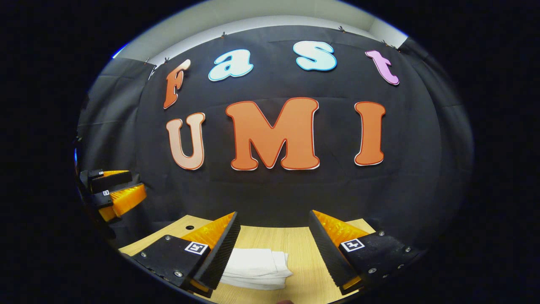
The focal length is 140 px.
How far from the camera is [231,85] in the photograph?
49.6 cm

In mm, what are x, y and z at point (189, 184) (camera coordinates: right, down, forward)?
(-460, 184, 647)

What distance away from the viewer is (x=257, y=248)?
47.1 centimetres

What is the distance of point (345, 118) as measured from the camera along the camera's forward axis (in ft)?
1.493

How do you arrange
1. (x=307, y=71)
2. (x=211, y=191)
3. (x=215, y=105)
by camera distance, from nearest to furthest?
(x=307, y=71) → (x=215, y=105) → (x=211, y=191)

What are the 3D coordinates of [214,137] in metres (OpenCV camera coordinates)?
(-0.246, -0.088, 0.555)

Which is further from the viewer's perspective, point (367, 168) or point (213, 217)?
point (213, 217)

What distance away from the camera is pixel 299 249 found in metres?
0.445

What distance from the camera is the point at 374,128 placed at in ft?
1.429

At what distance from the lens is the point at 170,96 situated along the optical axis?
55.1cm

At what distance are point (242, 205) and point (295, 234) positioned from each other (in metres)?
0.324

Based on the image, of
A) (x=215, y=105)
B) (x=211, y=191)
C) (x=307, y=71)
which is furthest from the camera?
(x=211, y=191)

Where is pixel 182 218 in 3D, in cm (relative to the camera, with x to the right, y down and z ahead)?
(-62.9, 50.9, 70.9)

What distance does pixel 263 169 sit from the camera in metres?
0.547

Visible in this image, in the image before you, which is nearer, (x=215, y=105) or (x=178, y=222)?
(x=215, y=105)

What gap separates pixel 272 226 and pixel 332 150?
0.519 m

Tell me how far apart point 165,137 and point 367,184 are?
3.626 feet

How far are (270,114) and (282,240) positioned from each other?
0.648m

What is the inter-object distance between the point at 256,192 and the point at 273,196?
77mm

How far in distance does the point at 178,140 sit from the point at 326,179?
75.7 centimetres

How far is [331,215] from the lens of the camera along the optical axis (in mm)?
559

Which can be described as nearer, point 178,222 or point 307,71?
point 307,71

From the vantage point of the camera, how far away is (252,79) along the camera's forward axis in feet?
1.573
